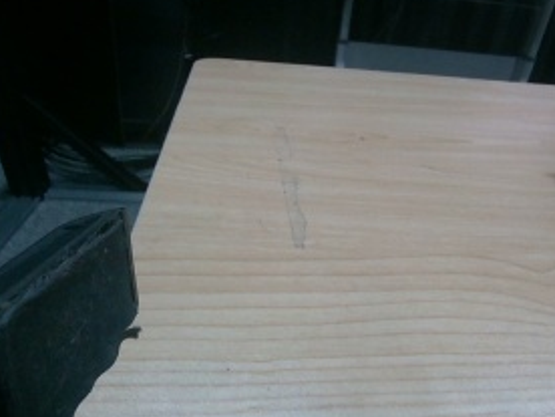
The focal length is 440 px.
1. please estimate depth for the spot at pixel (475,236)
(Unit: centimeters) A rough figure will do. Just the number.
23
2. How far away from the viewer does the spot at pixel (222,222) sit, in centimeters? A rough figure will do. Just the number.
23
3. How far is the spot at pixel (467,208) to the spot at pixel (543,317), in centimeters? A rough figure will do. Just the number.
9
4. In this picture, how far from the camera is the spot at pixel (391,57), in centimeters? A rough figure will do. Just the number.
154
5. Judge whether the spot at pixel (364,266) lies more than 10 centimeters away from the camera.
yes
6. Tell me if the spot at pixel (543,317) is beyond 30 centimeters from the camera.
no
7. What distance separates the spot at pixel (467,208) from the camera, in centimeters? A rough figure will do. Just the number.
26
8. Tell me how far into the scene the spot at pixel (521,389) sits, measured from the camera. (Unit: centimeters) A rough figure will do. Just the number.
15
